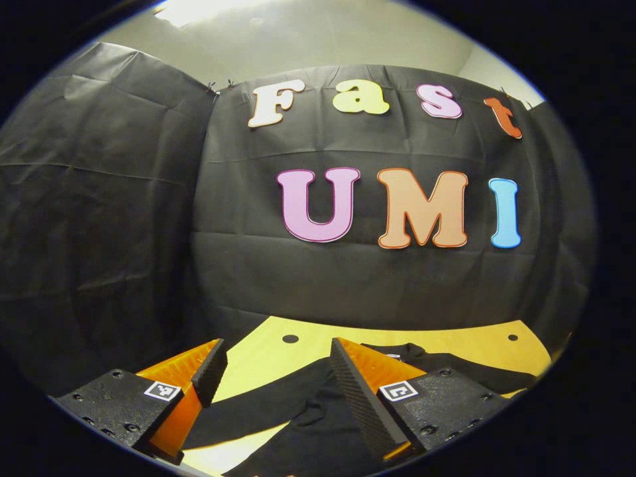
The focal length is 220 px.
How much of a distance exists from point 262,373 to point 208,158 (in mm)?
1010

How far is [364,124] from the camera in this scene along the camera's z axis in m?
0.69

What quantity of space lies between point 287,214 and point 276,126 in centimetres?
46.6

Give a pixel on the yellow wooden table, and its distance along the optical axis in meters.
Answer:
(268, 361), 0.439 meters

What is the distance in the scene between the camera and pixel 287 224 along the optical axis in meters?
0.76

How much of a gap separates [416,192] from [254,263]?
0.67 metres

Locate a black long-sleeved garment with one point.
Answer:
(315, 417)

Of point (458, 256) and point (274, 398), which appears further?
point (458, 256)

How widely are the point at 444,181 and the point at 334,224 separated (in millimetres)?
452

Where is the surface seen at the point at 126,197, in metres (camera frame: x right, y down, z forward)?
(-0.609, -0.161, 0.456)

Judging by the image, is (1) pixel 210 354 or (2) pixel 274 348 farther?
(2) pixel 274 348

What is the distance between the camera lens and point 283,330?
60.6 cm

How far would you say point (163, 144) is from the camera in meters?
0.60

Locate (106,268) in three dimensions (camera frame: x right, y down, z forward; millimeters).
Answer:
(-606, 101, 368)

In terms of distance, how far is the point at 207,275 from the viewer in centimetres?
80.4

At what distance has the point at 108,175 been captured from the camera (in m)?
0.36

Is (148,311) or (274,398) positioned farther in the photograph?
(148,311)

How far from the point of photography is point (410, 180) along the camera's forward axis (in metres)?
0.65

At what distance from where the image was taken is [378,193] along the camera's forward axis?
26.94 inches
